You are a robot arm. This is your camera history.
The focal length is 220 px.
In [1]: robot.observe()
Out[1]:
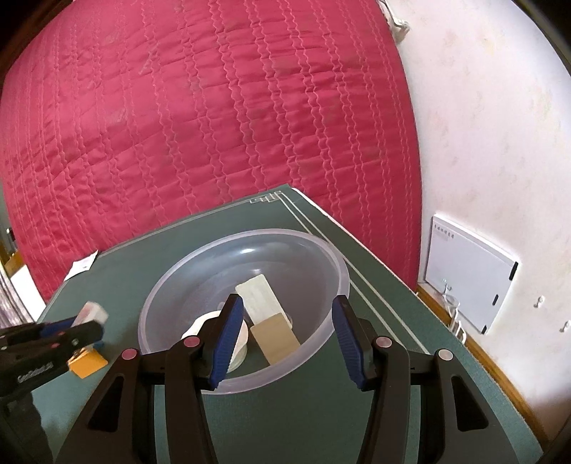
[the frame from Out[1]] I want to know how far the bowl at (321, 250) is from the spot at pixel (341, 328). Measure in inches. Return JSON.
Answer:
{"result_in": 5.9}
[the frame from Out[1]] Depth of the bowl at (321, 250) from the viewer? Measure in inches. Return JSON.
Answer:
{"result_in": 9.6}
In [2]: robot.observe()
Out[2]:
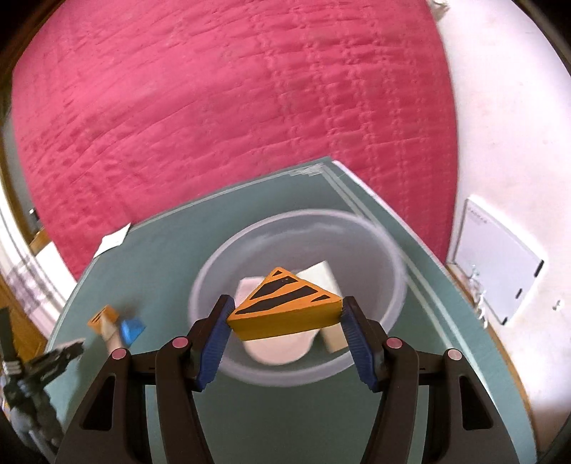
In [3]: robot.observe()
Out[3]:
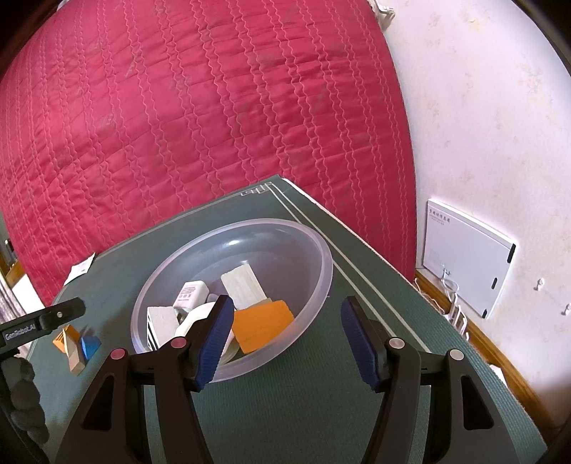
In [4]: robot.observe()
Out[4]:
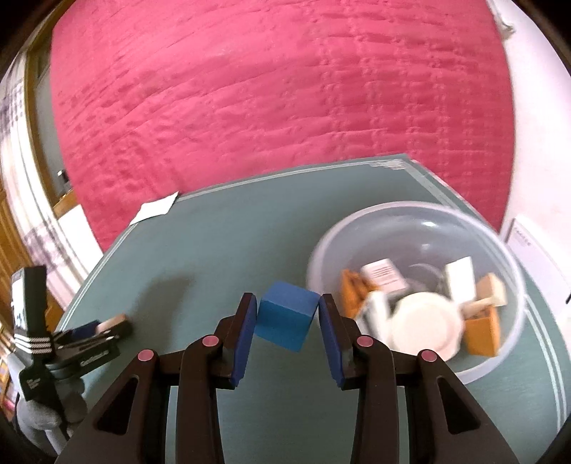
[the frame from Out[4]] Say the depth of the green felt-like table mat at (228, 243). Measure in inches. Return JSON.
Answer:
{"result_in": 13.0}
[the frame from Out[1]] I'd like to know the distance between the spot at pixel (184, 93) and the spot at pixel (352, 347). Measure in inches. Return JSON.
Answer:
{"result_in": 24.7}
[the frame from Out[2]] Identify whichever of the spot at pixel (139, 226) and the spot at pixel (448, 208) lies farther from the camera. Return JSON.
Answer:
{"result": "spot at pixel (448, 208)"}
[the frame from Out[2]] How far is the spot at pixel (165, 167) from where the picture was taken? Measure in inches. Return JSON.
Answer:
{"result_in": 20.6}
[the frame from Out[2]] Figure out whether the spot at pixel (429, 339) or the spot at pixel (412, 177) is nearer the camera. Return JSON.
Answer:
{"result": "spot at pixel (429, 339)"}
